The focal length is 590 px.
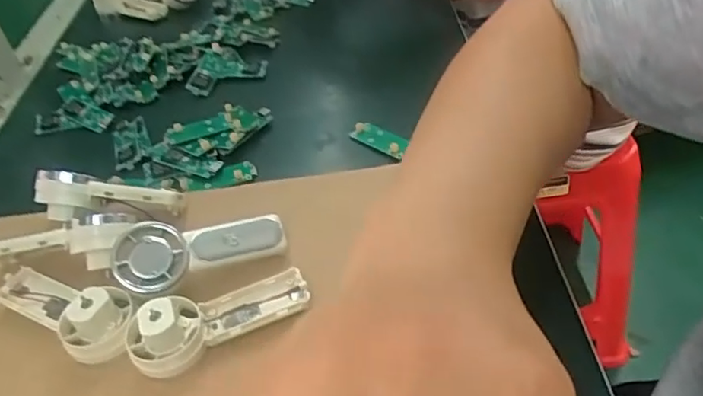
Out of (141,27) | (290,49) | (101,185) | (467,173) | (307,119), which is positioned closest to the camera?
(467,173)

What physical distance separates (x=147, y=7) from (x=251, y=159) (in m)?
0.310

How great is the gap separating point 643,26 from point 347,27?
1.135 ft

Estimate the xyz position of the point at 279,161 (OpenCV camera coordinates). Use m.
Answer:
(-0.051, -0.026, 0.418)

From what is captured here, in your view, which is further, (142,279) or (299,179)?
(299,179)

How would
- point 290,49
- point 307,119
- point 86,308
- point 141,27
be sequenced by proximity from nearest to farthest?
1. point 86,308
2. point 307,119
3. point 290,49
4. point 141,27

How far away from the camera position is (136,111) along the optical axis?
48.5 cm

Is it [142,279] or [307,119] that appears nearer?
[142,279]

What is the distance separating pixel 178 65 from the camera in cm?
52.0

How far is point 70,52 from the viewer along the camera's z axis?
1.845 feet

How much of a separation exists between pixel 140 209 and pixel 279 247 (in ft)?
0.329

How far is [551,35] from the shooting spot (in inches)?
10.99

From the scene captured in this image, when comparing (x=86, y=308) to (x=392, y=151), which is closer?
(x=86, y=308)

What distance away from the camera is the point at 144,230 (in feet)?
1.059

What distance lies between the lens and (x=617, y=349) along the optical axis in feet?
3.493

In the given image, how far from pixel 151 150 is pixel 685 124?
34.1 centimetres

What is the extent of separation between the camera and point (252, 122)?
443mm

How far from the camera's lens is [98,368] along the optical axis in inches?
11.90

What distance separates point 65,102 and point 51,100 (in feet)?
0.055

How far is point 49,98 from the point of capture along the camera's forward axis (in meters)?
0.509

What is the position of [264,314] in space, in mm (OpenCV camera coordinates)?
(-45, 60, 307)

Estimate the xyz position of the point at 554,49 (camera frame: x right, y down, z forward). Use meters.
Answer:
(0.094, -0.069, 0.274)

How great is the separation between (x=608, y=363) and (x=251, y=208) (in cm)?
87.7
